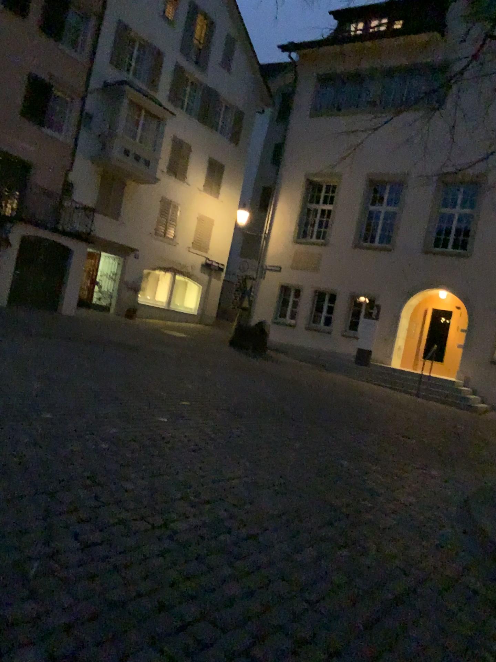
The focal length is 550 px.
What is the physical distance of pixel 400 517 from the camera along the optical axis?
4.15 metres

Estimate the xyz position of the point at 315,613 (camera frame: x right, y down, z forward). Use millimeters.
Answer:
(306, 1301, 2471)

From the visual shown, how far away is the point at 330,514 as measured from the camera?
12.7 feet

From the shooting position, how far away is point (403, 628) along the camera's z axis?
2.49m

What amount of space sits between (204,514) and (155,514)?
324 millimetres

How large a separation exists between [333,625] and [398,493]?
2594mm

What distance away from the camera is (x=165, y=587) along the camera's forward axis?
2424mm

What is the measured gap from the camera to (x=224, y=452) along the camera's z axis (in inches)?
195

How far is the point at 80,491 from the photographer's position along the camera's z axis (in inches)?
131

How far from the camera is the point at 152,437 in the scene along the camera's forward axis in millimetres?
4918

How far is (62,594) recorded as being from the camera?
220 centimetres

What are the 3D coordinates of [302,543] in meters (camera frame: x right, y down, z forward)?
(0.33, 1.29, 3.24)

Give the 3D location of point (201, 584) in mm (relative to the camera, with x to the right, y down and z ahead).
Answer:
(-208, 1189, 2504)

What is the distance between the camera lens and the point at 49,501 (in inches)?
122
